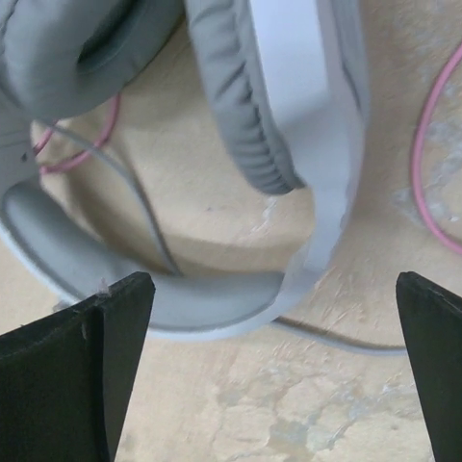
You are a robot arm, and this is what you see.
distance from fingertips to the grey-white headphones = 12 centimeters.
